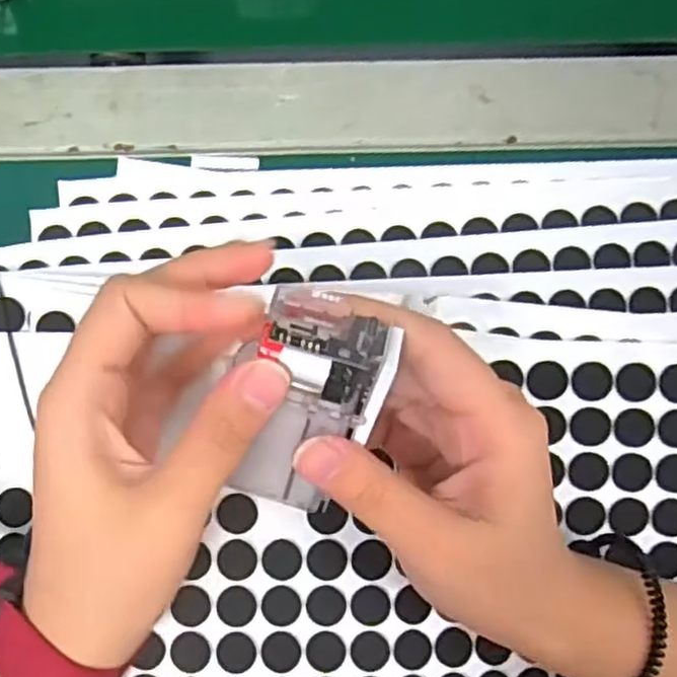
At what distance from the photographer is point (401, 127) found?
1.065ft

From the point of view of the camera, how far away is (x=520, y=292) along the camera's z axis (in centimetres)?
30.8

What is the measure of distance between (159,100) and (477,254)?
0.148 meters

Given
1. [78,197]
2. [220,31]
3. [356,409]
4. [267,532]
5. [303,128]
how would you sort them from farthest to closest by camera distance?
[220,31], [303,128], [78,197], [267,532], [356,409]

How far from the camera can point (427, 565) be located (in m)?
0.211

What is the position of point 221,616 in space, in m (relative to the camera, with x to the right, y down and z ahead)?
(-0.043, 0.102, 0.247)

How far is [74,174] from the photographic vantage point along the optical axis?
29.1cm

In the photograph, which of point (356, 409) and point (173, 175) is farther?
point (173, 175)

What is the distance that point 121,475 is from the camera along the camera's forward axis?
0.596 ft

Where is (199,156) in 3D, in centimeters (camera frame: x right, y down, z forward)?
(-6.1, -7.6, 30.2)

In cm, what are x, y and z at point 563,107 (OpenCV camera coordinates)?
(9.3, -9.8, 34.4)

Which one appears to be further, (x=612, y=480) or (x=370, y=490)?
(x=612, y=480)

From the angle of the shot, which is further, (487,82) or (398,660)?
(487,82)

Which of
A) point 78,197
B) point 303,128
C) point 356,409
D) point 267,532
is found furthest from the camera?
point 303,128

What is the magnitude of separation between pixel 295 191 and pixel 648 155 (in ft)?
0.500

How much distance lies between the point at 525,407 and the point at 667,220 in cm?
15.7

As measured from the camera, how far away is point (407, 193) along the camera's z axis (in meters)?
0.315

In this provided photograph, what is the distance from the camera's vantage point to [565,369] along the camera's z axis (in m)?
0.288

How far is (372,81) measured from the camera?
0.326m

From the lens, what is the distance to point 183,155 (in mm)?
301

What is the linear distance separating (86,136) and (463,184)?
0.528ft

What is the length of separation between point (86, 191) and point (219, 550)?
0.159m

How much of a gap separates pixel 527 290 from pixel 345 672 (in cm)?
16.7
